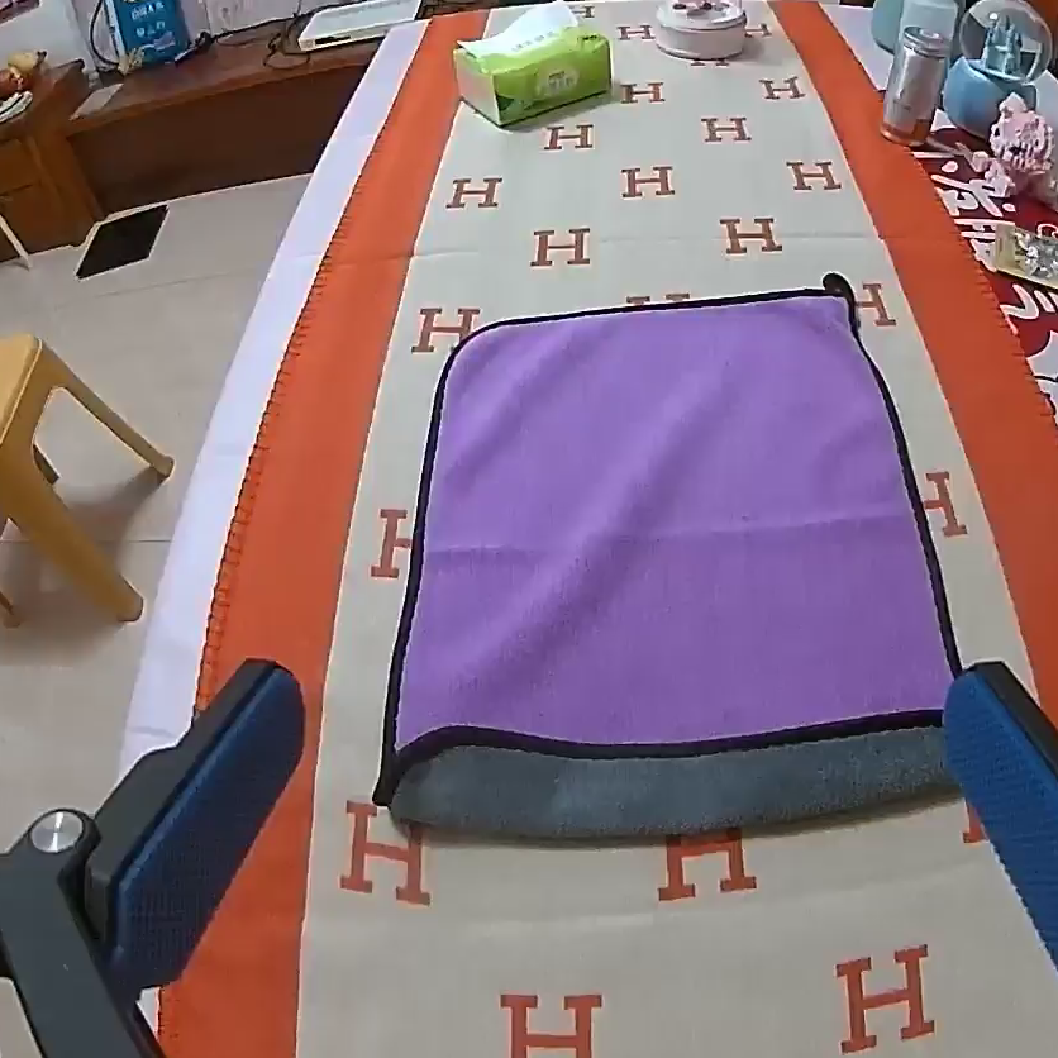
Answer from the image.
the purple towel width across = 11.5 inches
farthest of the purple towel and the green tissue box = the green tissue box
